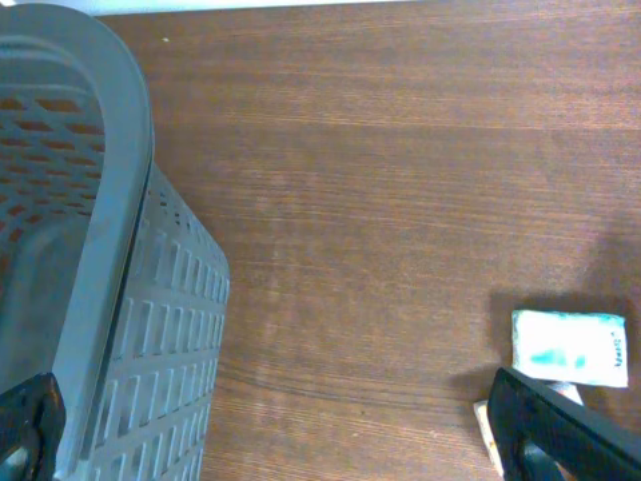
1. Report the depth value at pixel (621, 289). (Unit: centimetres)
Around 39.1 cm
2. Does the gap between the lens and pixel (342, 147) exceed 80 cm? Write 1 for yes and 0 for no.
0
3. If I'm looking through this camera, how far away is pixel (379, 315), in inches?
Around 16.0 in
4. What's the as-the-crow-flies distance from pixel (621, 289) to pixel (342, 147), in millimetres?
Around 276 mm
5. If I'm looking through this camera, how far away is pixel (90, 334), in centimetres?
Around 13.5 cm
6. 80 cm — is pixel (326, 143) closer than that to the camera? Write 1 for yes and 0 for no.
1
